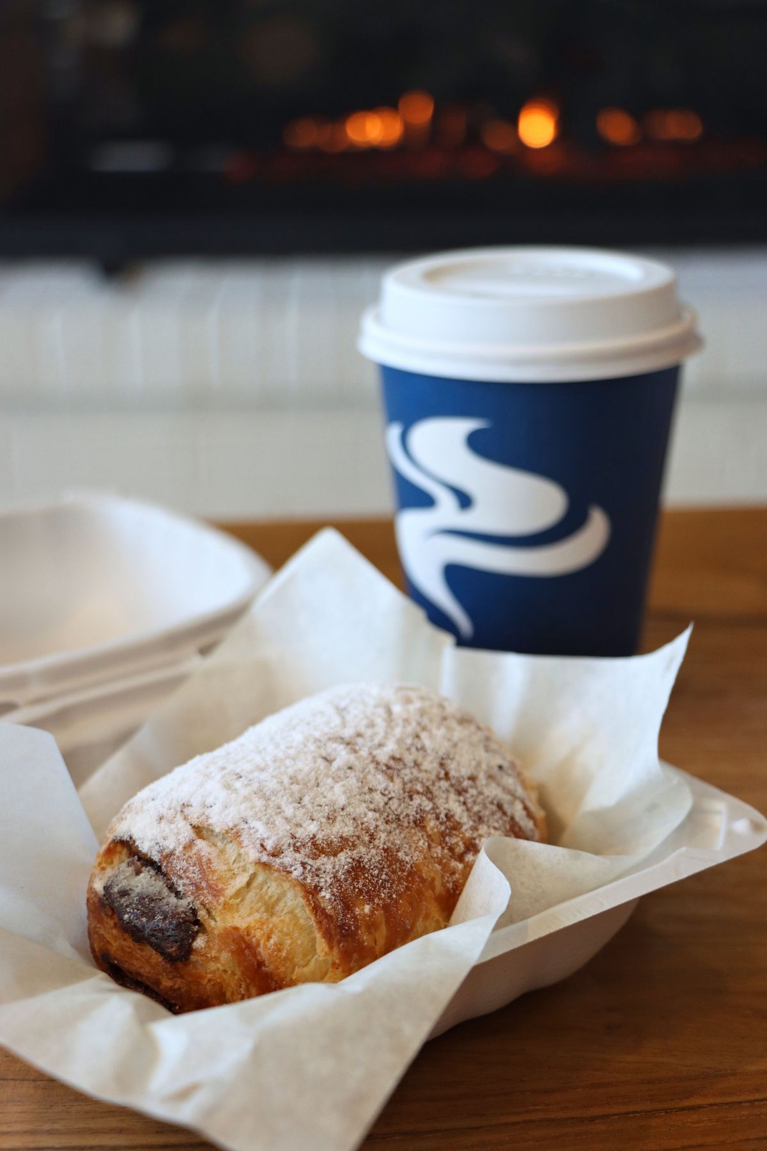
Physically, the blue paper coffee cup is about 11 cm in length.
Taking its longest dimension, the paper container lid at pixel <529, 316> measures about 9 cm.
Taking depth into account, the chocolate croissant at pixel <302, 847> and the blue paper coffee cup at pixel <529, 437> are 17 cm apart.
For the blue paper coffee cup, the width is 8 cm.
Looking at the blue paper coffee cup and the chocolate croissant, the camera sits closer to the chocolate croissant.
